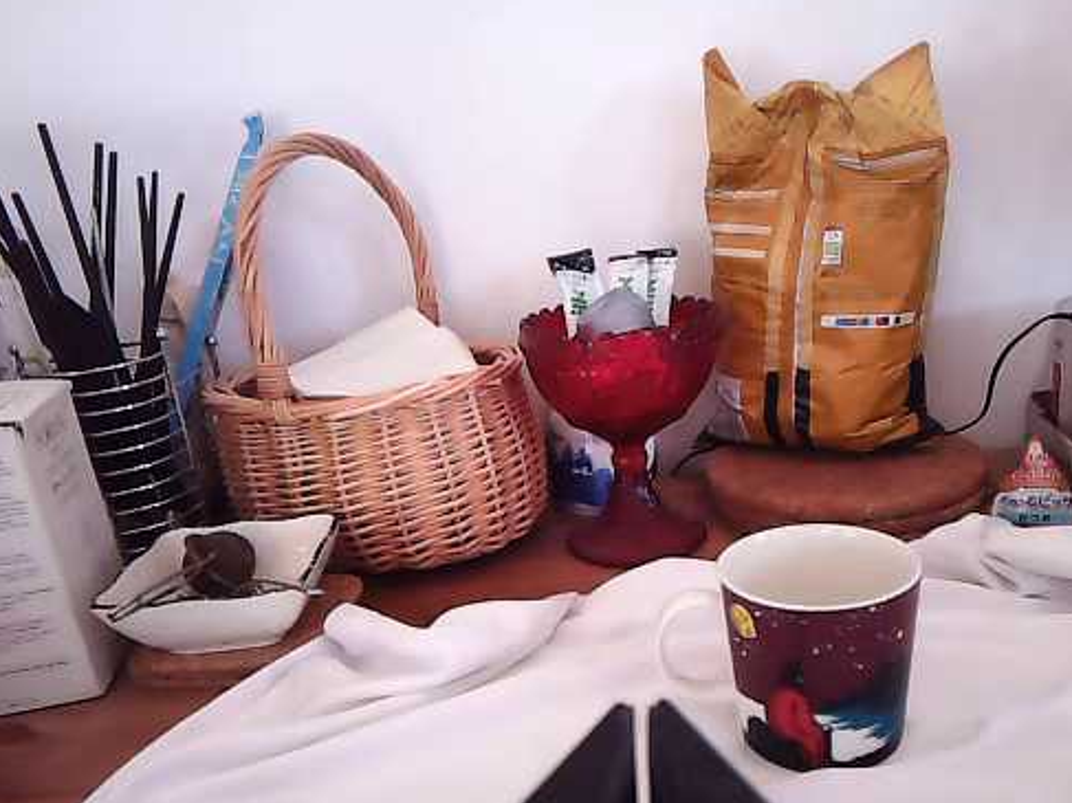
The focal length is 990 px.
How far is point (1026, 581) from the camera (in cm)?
52.3
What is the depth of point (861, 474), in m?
0.649
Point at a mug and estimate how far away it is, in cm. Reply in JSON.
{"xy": [824, 647], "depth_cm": 38.4}
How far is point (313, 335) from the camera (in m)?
0.762
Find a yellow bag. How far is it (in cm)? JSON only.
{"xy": [824, 249], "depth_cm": 62.0}
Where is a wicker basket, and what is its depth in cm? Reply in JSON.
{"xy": [377, 447], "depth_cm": 58.2}
